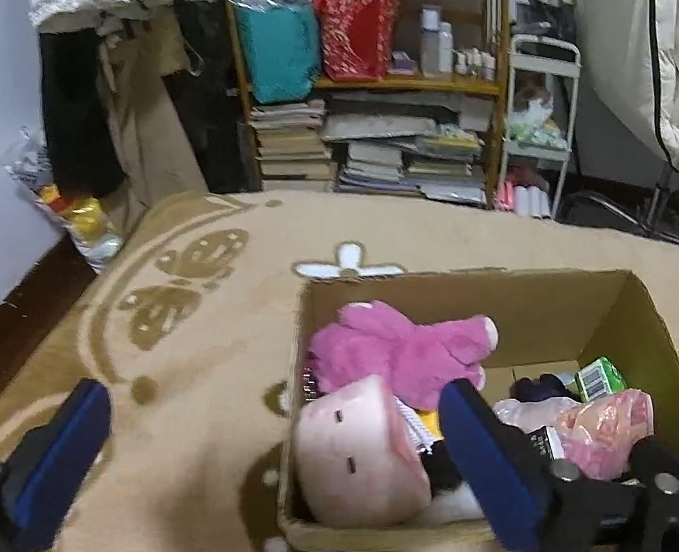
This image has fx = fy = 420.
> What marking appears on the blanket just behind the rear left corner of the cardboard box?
A white flower design.
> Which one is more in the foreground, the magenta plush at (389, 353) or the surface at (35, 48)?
the magenta plush at (389, 353)
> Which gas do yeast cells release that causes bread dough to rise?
Yeast cells release carbon dioxide, which causes the dough to rise.
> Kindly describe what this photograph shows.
A gripper is positioned over a bed with a patterned beige blanket, on which an open cardboard box holds plush items and small packages, with shelves of books and papers in the background.
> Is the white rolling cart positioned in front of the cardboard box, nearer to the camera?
No, it is behind it.
